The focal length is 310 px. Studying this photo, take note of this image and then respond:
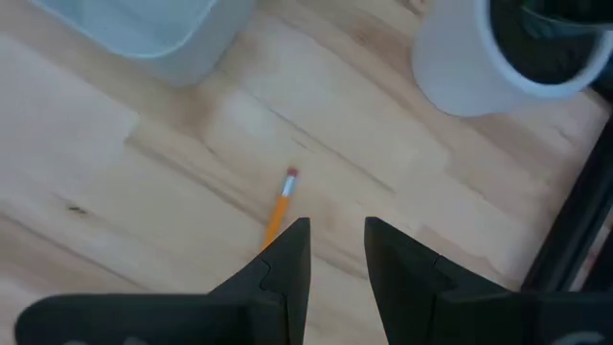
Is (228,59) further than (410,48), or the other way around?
(410,48)

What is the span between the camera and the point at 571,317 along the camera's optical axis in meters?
0.04

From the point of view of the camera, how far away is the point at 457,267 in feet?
0.23

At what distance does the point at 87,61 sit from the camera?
7.96 inches

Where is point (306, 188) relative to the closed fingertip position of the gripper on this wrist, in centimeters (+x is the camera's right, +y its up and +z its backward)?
(-1.1, 0.9, -11.9)

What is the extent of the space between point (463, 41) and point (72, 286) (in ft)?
0.95

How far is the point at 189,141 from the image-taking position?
0.21 metres

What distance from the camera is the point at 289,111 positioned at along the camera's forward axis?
0.740 ft

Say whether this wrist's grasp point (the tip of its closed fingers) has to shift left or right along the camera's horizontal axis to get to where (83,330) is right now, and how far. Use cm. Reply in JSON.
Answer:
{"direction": "left", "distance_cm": 3.7}

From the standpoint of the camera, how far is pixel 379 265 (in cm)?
8.8

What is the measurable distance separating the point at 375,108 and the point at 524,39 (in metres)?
0.10

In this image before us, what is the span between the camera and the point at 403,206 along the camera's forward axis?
242mm

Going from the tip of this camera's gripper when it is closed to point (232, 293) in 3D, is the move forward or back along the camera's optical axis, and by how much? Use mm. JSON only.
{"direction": "back", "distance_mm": 51}

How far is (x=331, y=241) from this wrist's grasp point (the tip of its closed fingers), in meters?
0.13

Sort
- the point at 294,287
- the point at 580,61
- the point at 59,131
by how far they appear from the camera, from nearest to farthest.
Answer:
the point at 294,287
the point at 580,61
the point at 59,131

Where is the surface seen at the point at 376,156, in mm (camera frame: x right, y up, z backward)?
(54, 14, -238)

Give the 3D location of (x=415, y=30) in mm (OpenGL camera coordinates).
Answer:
(85, 113, -242)

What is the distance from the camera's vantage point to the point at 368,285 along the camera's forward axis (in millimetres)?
237

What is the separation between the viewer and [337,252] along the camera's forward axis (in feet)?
0.76

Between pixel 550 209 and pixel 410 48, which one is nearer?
pixel 410 48

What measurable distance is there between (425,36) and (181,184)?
7.85 inches

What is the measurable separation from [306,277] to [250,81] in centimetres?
16.9

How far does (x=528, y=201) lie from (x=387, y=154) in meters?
0.14

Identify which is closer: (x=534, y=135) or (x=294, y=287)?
(x=294, y=287)

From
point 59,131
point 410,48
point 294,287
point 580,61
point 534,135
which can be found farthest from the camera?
point 534,135

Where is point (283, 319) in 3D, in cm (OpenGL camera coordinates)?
(-0.4, -2.7, -5.7)

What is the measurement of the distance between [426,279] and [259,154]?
17.2cm
